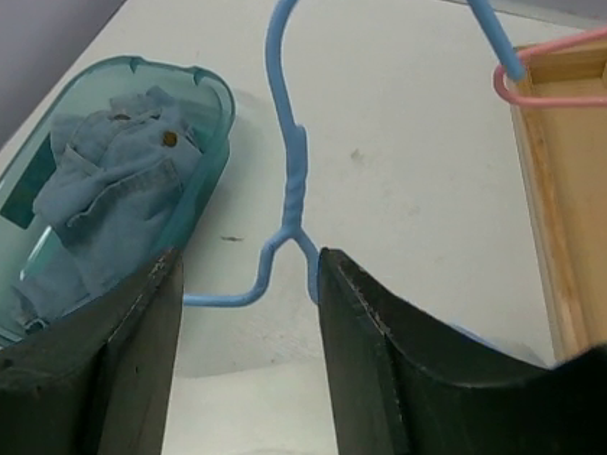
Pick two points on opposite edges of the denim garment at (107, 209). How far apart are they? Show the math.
Actual span ≈ 14.0 cm
Opposite edges: (38, 195), (165, 222)
Span in the image = sqrt((165 - 38)^2 + (222 - 195)^2) = 130 px
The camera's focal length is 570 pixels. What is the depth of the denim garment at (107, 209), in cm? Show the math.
Depth = focal length * actual span / span in the image = 570 * 14.0 / 130 = 61.4 cm
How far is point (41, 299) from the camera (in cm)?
59.0
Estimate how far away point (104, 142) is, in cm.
60.6
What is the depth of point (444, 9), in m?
0.734
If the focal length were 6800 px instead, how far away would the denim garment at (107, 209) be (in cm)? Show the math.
Depth = focal length * actual span / span in the image = 6800 * 14.0 / 130 = 732.3 cm
